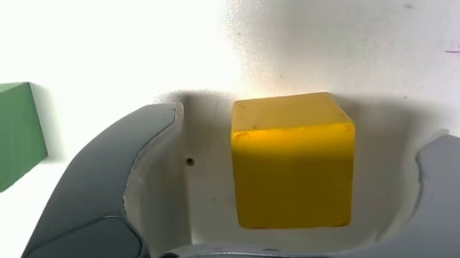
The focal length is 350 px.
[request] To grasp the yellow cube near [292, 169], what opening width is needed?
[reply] About 4 cm
